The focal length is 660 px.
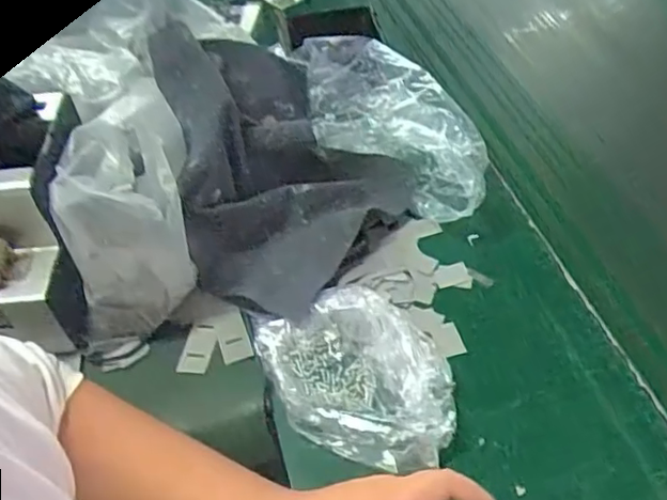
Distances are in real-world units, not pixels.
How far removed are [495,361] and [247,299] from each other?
220mm

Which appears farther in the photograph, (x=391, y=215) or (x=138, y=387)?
(x=391, y=215)

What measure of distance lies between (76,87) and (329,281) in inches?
12.32

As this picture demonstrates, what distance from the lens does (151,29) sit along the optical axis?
2.414 feet

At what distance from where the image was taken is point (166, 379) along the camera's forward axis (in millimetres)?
556

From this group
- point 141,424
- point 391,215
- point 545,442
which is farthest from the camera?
point 391,215

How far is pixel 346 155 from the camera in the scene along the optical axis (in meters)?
0.707

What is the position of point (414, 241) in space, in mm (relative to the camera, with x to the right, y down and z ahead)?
(79, -8, 650)

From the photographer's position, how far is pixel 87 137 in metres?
0.563

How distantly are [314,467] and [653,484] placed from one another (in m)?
0.247

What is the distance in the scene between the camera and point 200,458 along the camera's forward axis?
0.444m

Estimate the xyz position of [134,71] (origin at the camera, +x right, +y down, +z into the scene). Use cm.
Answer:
(-20.4, -18.4, 67.6)

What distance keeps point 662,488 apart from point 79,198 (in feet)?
1.561

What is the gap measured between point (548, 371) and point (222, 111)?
0.380m

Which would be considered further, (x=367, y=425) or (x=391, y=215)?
(x=391, y=215)

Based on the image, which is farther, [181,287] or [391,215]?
[391,215]

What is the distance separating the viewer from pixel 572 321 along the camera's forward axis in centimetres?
56.3

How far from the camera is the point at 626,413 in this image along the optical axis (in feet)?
1.678

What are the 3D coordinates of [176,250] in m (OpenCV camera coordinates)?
(-0.131, 0.000, 0.552)

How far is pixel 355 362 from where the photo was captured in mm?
553

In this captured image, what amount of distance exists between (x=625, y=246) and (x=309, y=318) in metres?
0.410

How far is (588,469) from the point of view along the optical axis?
0.486m

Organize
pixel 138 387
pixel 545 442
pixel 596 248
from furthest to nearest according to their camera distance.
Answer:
1. pixel 596 248
2. pixel 138 387
3. pixel 545 442
